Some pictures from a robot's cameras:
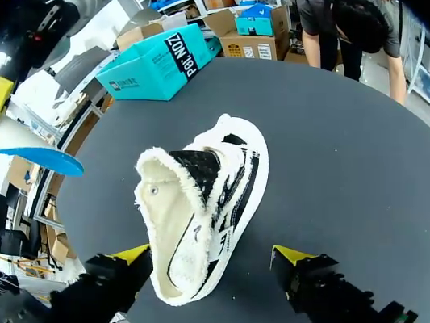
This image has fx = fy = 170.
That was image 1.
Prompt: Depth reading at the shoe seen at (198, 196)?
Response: 4.7 inches.

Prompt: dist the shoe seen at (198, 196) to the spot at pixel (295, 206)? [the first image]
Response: 5.8 inches.

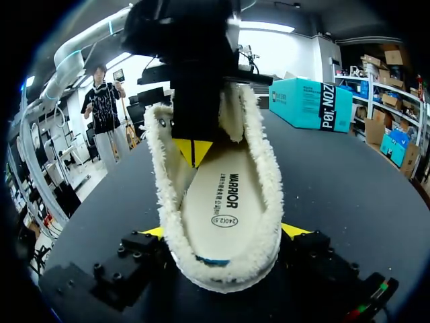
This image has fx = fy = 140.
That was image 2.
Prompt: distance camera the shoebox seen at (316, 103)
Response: 11.8 inches.

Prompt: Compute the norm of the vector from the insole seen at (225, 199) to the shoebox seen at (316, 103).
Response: 15.4 inches.

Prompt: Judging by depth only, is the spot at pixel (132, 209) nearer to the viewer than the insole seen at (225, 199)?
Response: Nope.

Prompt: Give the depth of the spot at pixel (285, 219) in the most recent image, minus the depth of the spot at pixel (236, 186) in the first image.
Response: -2.4 inches.

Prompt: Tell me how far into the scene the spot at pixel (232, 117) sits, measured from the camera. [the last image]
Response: 5.2 inches.

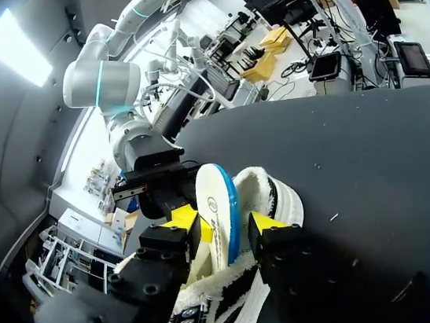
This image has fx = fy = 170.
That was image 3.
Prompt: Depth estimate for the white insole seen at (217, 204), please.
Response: 4.6 inches.

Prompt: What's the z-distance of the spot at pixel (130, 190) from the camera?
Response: 6.8 inches.

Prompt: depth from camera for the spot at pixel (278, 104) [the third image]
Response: 9.2 inches.

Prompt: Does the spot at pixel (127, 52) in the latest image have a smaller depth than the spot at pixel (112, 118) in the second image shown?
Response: Nope.

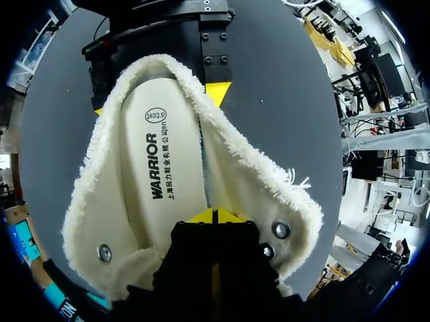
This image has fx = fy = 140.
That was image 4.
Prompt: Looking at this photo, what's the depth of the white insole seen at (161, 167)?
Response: 3.6 inches.

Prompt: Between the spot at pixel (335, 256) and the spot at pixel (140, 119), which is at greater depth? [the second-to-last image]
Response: The spot at pixel (140, 119).

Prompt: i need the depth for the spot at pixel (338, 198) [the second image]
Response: 4.9 inches.

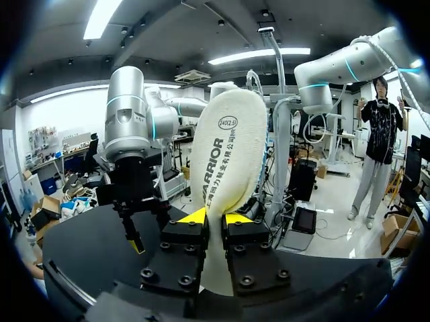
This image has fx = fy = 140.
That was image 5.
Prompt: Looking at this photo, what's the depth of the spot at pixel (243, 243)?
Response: 2.8 inches.

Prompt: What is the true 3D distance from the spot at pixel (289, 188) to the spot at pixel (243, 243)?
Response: 59.0 inches.

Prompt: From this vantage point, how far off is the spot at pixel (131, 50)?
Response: 92.8 inches.

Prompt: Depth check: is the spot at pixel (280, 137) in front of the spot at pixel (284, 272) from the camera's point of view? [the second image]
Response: Nope.

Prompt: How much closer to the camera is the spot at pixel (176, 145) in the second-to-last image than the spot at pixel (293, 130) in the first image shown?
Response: 6.6 inches.

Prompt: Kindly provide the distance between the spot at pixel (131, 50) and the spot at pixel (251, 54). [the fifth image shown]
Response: 118.9 inches.

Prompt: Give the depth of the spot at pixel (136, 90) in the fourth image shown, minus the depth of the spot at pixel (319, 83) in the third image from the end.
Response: -25.4 inches.

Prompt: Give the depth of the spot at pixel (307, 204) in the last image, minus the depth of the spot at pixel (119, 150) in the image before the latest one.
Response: 37.6 inches.

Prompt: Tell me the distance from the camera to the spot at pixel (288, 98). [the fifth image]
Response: 28.4 inches.

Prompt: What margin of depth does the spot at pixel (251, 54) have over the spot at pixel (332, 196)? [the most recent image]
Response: 38.1 inches.

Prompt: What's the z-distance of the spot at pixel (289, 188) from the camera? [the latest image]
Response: 52.5 inches.

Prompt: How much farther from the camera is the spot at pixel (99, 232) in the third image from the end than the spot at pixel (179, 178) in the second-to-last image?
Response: 122.2 inches.

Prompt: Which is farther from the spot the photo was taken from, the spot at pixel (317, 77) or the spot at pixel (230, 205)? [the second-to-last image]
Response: The spot at pixel (317, 77).

